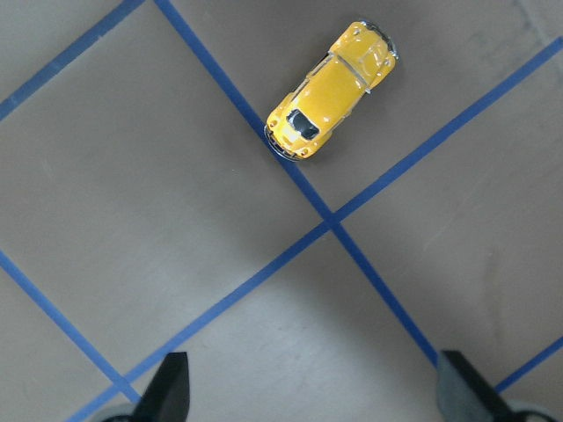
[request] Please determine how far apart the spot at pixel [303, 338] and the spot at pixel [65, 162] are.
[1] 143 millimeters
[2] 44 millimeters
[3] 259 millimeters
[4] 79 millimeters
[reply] 3
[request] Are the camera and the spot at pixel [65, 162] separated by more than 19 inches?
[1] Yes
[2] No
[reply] 2
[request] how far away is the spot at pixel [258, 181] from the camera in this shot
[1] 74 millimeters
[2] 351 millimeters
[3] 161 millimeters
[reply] 2
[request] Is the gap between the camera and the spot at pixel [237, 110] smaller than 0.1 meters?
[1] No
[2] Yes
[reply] 1
